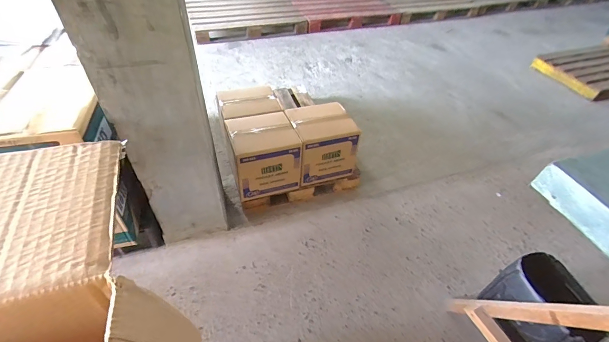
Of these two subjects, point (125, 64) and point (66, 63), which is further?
point (66, 63)

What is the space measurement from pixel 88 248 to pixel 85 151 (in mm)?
106

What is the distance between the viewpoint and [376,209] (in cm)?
167.7

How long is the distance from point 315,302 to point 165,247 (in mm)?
747

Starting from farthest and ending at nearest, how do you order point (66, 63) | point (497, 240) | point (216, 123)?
point (216, 123) → point (497, 240) → point (66, 63)

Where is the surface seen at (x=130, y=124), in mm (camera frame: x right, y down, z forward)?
(-565, -152, 1007)

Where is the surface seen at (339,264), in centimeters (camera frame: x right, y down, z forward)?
(16.5, 43.8, 145.3)

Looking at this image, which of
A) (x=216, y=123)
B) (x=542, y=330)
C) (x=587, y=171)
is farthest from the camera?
(x=216, y=123)

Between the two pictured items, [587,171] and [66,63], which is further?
[66,63]

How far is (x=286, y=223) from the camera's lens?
1615 millimetres

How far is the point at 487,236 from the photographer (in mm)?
1594

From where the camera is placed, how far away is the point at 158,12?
80.2 cm

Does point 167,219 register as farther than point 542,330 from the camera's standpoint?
Yes

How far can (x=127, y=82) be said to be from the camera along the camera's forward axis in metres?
0.901

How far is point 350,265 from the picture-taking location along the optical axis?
4.772 feet

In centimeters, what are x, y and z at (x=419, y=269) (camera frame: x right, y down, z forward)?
(54.0, 46.6, 145.3)

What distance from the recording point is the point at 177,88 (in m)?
0.967

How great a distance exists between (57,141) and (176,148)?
34.0 cm

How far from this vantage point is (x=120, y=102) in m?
0.938

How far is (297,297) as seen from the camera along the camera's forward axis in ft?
4.367

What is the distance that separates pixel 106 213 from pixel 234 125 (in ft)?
4.279

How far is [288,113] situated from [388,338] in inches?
43.28

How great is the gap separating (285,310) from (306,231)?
402mm
